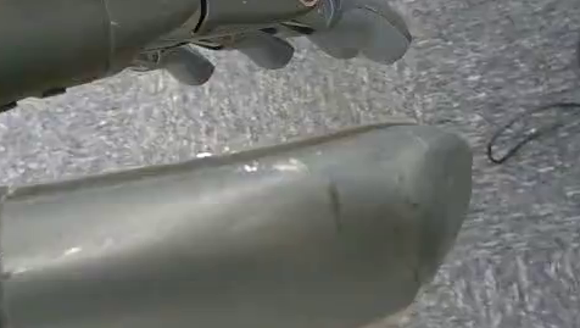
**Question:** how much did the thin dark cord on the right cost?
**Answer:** can't tell from the photo

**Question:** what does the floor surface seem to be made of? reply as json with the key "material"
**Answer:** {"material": "carpet"}

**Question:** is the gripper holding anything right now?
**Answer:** no, nothing that i can see

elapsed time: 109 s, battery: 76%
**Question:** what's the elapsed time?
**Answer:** the elapsed time is 109 s.

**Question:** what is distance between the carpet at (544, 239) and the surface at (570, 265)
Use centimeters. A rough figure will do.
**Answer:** 3 cm

